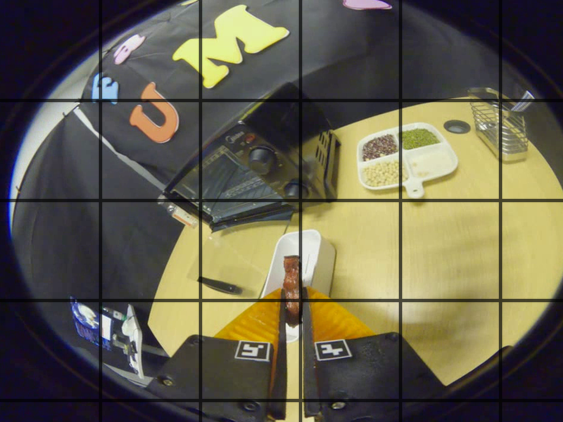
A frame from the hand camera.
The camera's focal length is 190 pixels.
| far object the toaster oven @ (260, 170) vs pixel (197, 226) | pixel (197, 226) |
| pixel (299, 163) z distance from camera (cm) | 24 |
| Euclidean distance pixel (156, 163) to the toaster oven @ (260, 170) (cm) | 89 |
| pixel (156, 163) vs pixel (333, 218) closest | pixel (333, 218) |
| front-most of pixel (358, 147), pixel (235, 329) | pixel (235, 329) |
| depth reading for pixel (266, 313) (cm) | 10 |
